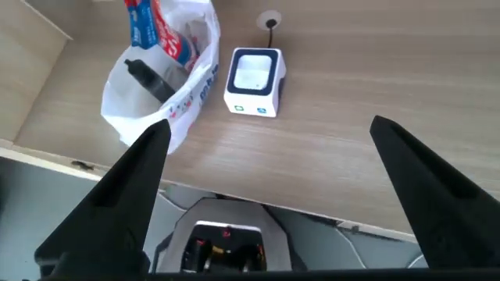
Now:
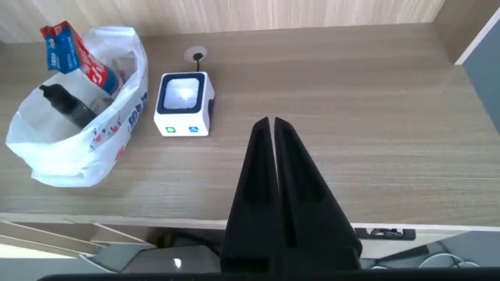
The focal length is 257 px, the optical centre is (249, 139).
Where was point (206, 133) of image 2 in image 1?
[274, 115]
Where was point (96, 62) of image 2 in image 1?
[172, 33]
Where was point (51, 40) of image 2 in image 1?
[133, 11]
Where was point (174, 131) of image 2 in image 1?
[242, 110]
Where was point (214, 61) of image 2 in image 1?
[288, 29]
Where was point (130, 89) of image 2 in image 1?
[203, 67]
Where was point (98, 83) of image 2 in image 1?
[173, 56]
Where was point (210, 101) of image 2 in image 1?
[281, 80]
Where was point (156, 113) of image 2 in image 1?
[226, 91]
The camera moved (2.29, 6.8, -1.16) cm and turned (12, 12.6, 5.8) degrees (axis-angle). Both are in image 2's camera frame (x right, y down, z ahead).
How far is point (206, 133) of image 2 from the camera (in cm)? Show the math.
Match in image 1: (274, 115)
Lens distortion: small
Without the rotation = (274, 115) rotated by (-12, -12.6, -5.8) degrees = (217, 170)
Disparity in y = 170 - 133 = 37 px
Pixels from centre = 170 - 139 = 31 px
Depth = (focal length * move down - pixels from centre * move ahead) / disparity = (257 * 6.8 - 31 * (-1.16)) / 37 = (1747.6 - (-35.96)) / 37 = 1783.56 / 37 = 48.2 cm
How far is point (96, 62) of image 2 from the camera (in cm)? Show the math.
Match in image 1: (172, 33)
Lens distortion: small
Without the rotation = (172, 33) rotated by (-12, -12.6, -5.8) degrees = (104, 96)
Disparity in y = 96 - 62 = 34 px
Pixels from centre = 96 - 139 = -43 px
Depth = (focal length * move down - pixels from centre * move ahead) / disparity = (257 * 6.8 - (-43) * (-1.16)) / 34 = (1747.6 - 49.88) / 34 = 1697.72 / 34 = 49.9 cm
